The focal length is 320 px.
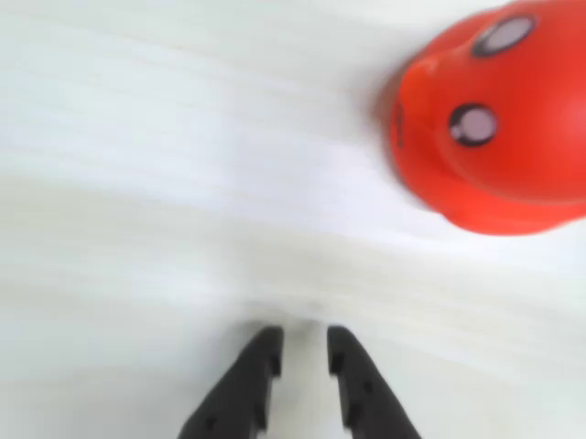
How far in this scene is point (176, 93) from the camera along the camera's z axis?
0.095m

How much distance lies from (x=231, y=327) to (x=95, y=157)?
0.069m

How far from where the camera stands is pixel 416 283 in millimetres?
106

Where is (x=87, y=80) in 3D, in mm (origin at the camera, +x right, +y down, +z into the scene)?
(-53, -47, 94)

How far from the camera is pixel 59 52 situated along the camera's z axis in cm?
9.3

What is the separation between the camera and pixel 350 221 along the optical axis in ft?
0.337

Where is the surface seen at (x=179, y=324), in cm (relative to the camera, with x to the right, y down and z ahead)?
(-2.9, 2.8, 10.6)

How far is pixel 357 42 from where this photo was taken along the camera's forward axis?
0.300 feet

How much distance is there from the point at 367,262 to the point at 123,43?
100mm

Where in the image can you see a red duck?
(498, 120)

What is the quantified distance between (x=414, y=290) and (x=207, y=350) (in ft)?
0.237

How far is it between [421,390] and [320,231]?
0.064 m

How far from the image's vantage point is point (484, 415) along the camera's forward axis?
11.0cm

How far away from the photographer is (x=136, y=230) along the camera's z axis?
0.102 m

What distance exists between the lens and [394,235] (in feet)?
0.341
